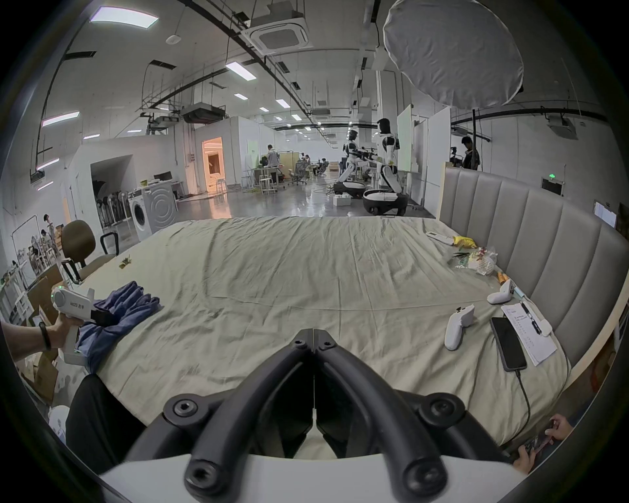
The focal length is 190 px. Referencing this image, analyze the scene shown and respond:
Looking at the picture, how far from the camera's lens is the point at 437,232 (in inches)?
32.59

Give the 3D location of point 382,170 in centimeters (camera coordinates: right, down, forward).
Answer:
(107.2, -128.6, 263.2)

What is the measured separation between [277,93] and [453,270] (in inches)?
320.42

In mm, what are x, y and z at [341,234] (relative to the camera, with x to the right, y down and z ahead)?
(120, -77, 835)

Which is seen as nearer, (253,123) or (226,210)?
(226,210)

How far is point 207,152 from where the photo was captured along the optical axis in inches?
242.91

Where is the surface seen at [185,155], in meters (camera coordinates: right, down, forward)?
(-5.106, -3.802, 5.538)

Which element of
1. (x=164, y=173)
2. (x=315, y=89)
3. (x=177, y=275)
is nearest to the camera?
(x=177, y=275)

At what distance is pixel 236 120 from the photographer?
218.25 inches

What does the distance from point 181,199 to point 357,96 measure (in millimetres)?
7908

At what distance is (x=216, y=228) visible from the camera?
987 mm

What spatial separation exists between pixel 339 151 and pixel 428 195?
4766 millimetres

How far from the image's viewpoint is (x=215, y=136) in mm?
5787

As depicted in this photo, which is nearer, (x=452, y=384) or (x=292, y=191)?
(x=452, y=384)

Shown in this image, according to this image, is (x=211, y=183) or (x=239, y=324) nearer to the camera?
(x=239, y=324)

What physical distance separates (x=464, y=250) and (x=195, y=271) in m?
1.069

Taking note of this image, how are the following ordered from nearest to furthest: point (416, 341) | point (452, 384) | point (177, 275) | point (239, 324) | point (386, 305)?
point (452, 384) → point (416, 341) → point (239, 324) → point (386, 305) → point (177, 275)

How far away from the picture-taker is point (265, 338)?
349mm

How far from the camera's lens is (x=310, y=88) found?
578.9 centimetres

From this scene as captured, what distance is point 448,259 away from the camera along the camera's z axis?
1.917 ft

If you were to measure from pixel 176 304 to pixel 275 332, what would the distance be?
1.022 feet

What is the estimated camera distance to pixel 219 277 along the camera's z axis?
538 millimetres

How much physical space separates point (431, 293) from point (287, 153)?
7.059 metres
